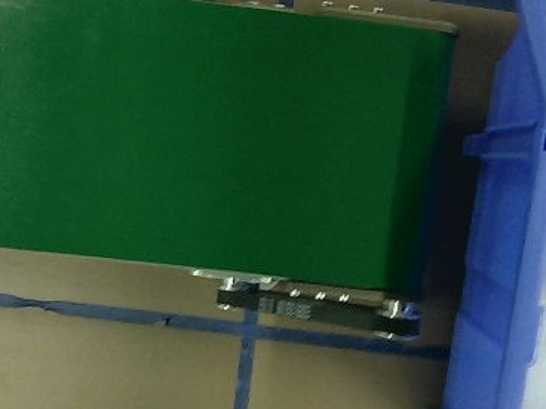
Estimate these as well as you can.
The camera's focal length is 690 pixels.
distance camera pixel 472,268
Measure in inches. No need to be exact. Looks like 17 inches.
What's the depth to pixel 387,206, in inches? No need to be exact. Somewhere near 16 inches.
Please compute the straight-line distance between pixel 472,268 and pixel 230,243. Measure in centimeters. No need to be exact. I get 16 centimeters.
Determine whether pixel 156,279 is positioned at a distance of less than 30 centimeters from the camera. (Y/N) N
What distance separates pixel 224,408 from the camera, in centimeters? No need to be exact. Looks like 48 centimeters.
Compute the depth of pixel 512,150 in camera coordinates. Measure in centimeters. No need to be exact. 37 centimeters, roughly.
